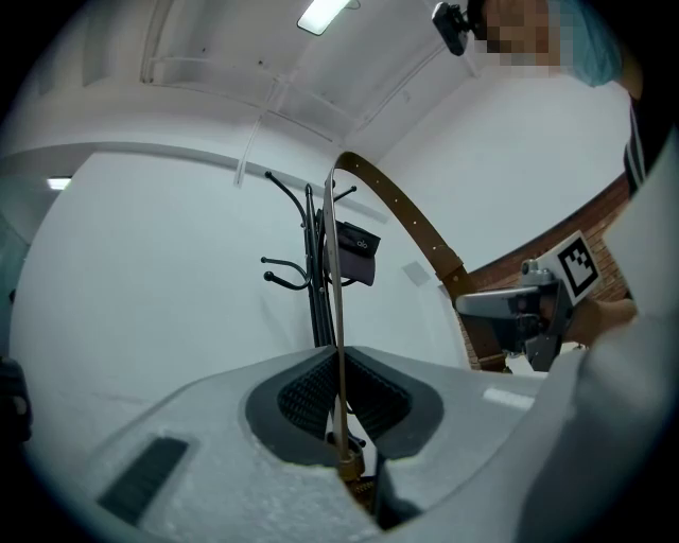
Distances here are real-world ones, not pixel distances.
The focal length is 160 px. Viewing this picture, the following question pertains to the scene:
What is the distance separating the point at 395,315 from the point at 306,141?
166.5 cm

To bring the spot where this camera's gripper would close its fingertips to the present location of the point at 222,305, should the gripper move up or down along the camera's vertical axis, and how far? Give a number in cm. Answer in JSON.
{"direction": "down", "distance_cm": 7.7}

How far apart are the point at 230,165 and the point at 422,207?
1.59 meters

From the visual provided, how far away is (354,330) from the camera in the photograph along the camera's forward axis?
75.9cm

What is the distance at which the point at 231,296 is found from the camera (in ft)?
1.69

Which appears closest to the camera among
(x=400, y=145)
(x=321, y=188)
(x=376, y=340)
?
(x=376, y=340)

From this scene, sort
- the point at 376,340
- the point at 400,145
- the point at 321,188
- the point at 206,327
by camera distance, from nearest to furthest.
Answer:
the point at 206,327 < the point at 376,340 < the point at 321,188 < the point at 400,145

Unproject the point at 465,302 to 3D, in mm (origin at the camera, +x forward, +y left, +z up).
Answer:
(167, -155, -42)

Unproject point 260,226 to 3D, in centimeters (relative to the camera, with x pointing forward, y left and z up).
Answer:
(70.6, 37.9, 20.3)

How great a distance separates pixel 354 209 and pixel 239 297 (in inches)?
42.93

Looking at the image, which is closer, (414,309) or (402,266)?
(414,309)

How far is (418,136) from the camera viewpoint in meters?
1.45

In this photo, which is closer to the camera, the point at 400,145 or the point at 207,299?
the point at 207,299

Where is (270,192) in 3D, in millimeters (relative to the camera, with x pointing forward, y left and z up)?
(829, 401, 441)

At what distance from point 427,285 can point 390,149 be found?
179.5 cm

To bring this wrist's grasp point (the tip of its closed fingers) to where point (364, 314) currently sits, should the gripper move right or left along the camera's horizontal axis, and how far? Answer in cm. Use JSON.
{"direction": "right", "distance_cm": 12.5}

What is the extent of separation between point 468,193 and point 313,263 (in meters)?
1.47

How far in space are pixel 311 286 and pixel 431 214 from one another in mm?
1417

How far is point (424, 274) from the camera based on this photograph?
4.120ft

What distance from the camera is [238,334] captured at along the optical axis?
1.553 ft

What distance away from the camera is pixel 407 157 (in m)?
1.56

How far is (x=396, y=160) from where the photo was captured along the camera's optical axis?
66.59 inches

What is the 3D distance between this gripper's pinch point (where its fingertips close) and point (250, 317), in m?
0.54

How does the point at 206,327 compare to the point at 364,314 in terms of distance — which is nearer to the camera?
the point at 206,327

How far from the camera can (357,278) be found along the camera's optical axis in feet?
1.17

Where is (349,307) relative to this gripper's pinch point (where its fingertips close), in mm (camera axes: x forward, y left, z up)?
(695, -42, -142)

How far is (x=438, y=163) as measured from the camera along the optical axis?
1277mm
